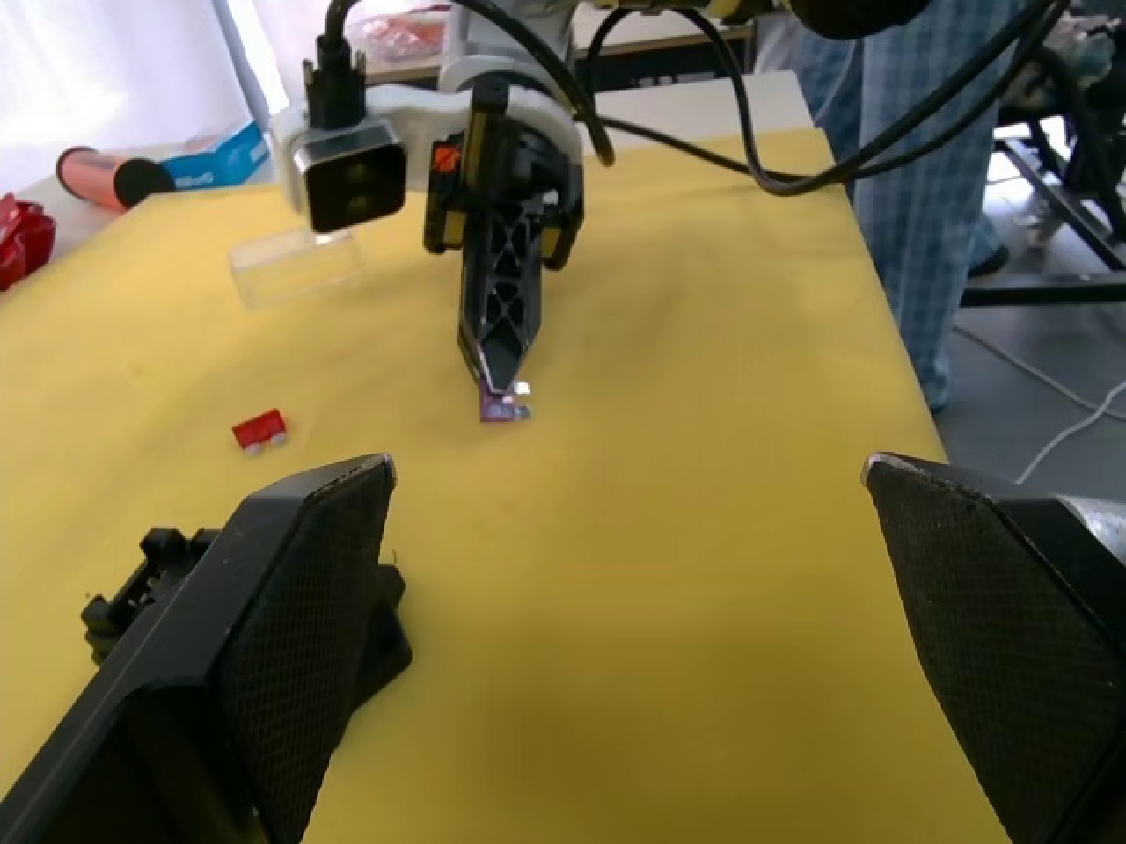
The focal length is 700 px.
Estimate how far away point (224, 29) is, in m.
1.212
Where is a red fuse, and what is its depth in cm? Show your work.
Pixel: (264, 429)
Endpoints: (238, 442), (284, 423)
Apparent span = √((284 - 238)² + (442 - 423)²) = 50 px
Actual span ≈ 1.8 cm
Depth = focal length · actual span / apparent span = 700 · 1.8 / 50 = 25.2 cm
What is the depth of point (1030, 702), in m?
0.067
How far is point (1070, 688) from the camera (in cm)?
6.2
